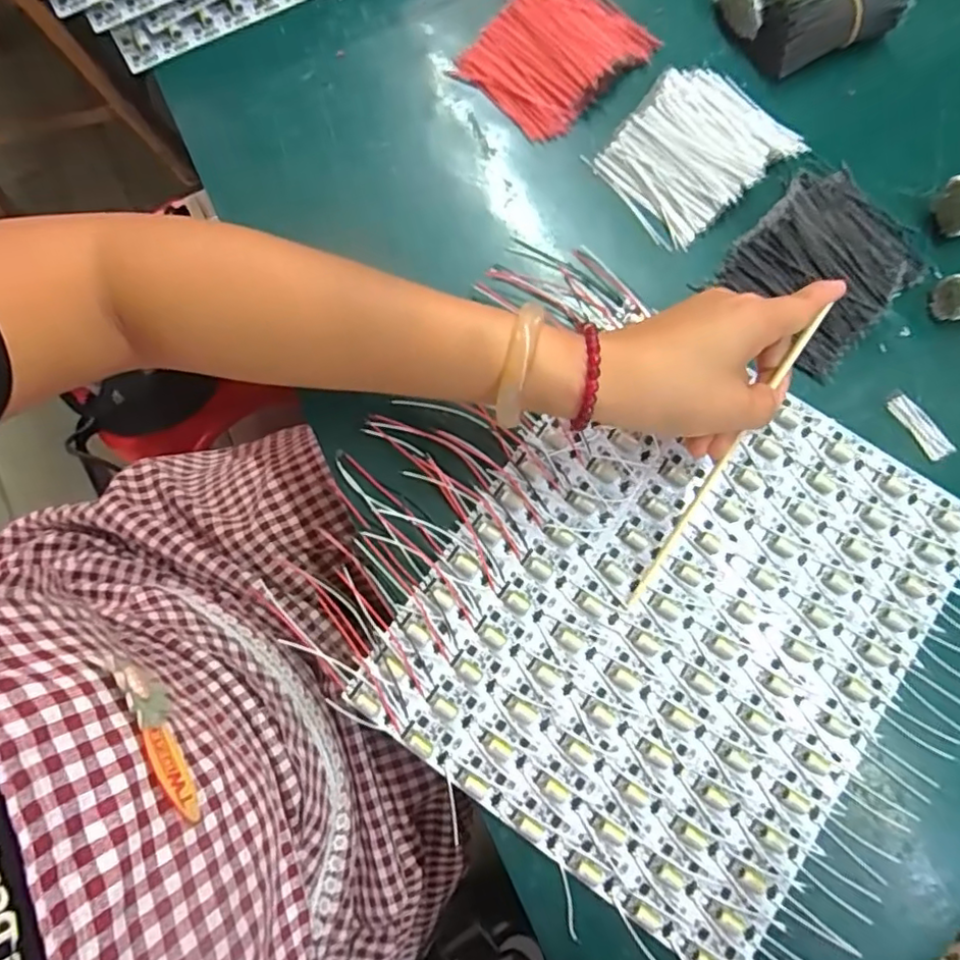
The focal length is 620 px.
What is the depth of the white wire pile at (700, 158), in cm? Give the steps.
Endpoints: (626, 205), (751, 98)
Actual span ≈ 10.5 cm
Span in pixels = √((751 - 626)² + (205 - 98)²) = 165 px
Distance from the camera = focal length · actual span / span in pixels = 620 · 10.5 / 165 = 39.5 cm
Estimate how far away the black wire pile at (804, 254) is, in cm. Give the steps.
Endpoints: (910, 239), (796, 364)
Actual span ≈ 10.5 cm
Span in pixels = √((910 - 796)² + (364 - 239)²) = 169 px
Distance from the camera = focal length · actual span / span in pixels = 620 · 10.5 / 169 = 38.5 cm
